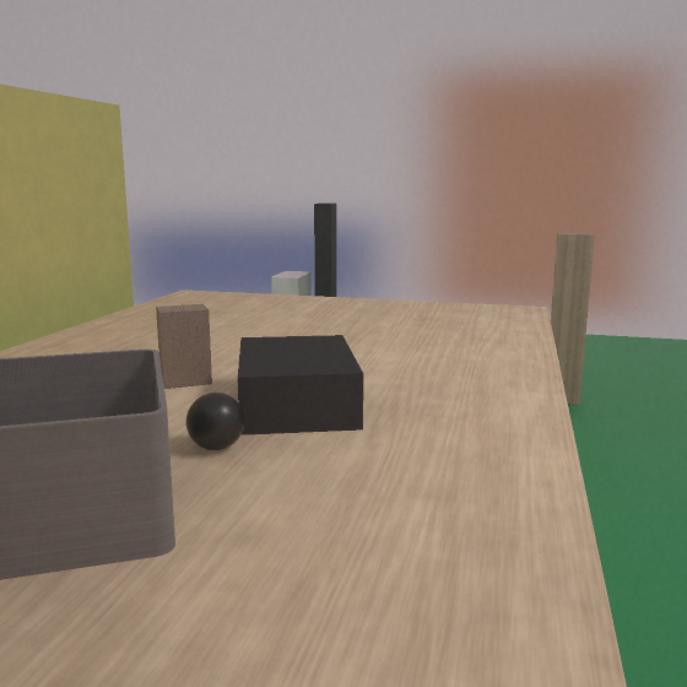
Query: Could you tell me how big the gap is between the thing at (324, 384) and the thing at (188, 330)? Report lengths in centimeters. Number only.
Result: 4.7
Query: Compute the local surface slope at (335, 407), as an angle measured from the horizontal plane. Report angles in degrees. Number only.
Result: 90
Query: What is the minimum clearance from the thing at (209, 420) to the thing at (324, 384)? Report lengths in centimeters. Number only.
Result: 1.2
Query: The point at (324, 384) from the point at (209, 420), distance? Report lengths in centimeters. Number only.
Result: 15.2
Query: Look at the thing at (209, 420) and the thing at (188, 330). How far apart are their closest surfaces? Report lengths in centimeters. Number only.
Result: 22.0
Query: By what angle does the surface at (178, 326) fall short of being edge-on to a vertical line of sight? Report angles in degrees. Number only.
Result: 0
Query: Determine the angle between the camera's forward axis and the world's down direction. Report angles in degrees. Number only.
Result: 76
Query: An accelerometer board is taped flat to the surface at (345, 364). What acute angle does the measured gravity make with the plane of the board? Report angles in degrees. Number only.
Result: 90
